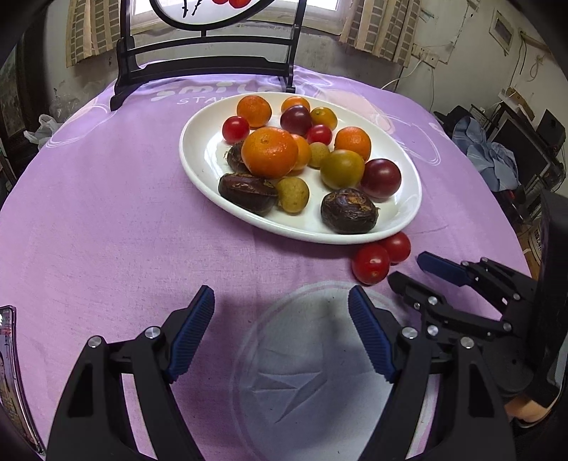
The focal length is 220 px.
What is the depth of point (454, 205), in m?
0.240
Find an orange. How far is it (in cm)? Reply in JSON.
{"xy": [269, 151], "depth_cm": 14.9}
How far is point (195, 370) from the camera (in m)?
0.108
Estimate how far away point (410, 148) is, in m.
0.293
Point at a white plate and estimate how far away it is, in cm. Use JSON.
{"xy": [204, 148], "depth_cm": 20.2}
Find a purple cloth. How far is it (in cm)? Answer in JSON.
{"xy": [109, 239], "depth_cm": 14.2}
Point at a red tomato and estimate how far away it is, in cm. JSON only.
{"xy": [369, 265], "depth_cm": 14.3}
